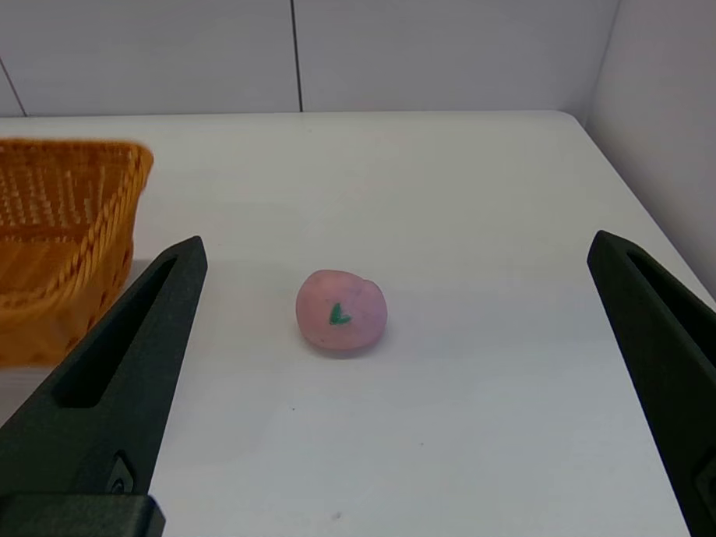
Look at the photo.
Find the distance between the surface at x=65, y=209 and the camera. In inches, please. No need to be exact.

16 inches.

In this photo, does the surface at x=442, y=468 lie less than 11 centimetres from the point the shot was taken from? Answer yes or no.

No.

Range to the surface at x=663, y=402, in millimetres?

91 millimetres.

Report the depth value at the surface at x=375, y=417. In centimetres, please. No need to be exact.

31 centimetres.

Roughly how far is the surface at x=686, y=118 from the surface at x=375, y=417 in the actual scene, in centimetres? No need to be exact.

39 centimetres.

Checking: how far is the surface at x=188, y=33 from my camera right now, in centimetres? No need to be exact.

58 centimetres.

